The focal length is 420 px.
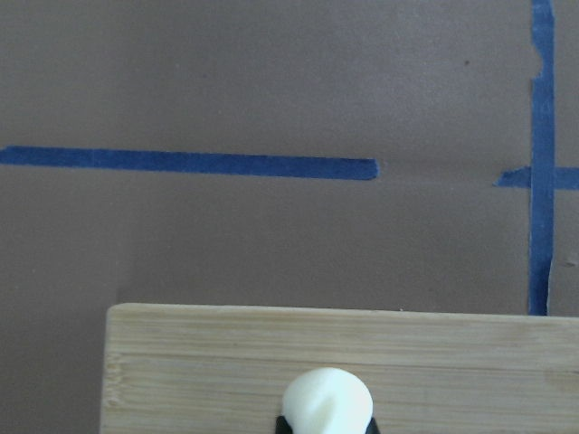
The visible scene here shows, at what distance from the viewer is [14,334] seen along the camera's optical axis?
20.1 cm

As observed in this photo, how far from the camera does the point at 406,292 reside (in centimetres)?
18.6

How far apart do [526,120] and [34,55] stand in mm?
243

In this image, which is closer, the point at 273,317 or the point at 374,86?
the point at 273,317

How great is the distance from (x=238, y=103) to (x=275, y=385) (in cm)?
12.9

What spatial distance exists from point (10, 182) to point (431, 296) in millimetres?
211

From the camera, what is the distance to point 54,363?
0.647 ft

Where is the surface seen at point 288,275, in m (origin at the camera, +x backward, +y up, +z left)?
(-0.191, -0.027, 0.001)

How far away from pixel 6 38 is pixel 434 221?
0.23 m

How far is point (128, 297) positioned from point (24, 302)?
0.05m

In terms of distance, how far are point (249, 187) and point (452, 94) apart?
0.340 feet

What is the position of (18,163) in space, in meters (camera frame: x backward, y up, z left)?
(-0.210, 0.026, 0.137)

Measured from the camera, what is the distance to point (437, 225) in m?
0.19

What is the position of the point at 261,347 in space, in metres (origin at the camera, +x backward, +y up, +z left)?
(-0.173, -0.055, 0.012)

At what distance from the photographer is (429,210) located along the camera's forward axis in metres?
0.19

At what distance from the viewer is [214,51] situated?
0.21m

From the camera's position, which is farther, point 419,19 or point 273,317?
point 419,19

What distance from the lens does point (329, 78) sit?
0.653 feet

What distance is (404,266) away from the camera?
187 millimetres

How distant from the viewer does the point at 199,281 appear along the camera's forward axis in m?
0.20
